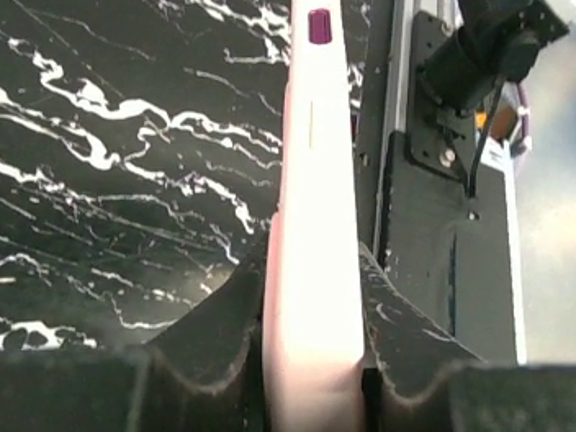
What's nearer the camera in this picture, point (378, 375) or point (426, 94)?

point (378, 375)

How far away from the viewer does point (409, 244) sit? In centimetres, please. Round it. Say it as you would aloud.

forty-nine centimetres

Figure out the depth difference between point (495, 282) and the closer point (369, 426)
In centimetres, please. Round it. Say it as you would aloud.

forty-three centimetres

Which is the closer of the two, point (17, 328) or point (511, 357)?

point (17, 328)

